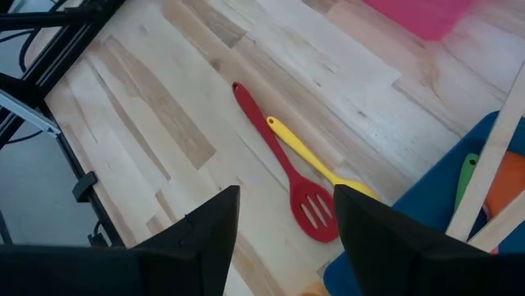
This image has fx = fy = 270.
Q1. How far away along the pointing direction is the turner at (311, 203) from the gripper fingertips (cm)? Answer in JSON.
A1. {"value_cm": 21.6}

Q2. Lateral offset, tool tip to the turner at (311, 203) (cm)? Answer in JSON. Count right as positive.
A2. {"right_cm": 5.5}

